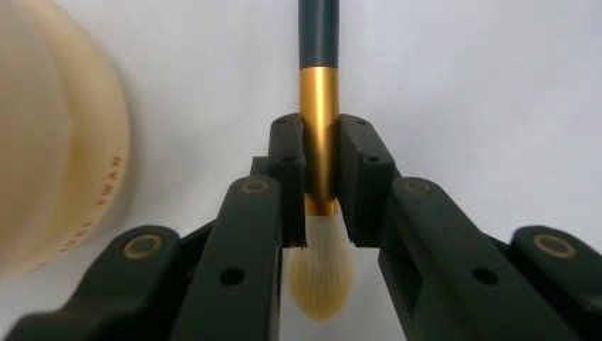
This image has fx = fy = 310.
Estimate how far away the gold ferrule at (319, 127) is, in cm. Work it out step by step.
Real span ~ 4.8 cm
Endpoints: (319, 67), (319, 215)
Apparent span = 215 - 67 = 148 px
Distance from the camera = focal length * real span / apparent span = 310 * 4.8 / 148 = 10.1 cm
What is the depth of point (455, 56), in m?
0.13
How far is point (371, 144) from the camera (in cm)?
9.1
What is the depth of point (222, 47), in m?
0.12
